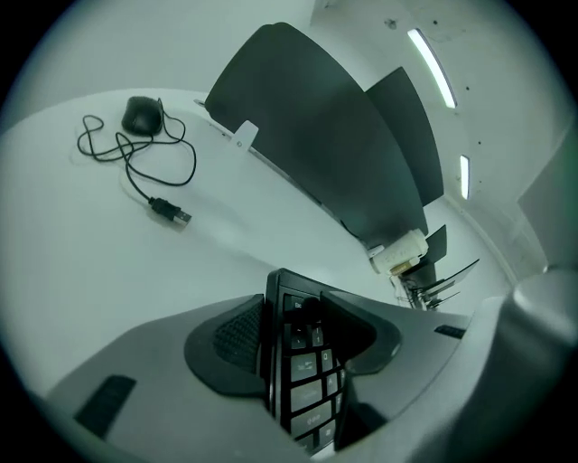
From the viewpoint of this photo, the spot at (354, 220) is 41 centimetres away.
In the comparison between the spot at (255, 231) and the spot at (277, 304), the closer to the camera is the spot at (277, 304).
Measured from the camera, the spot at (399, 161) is 27 centimetres away.
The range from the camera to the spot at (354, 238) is 46 centimetres.
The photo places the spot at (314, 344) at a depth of 8 centimetres.
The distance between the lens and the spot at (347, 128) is 23 centimetres.
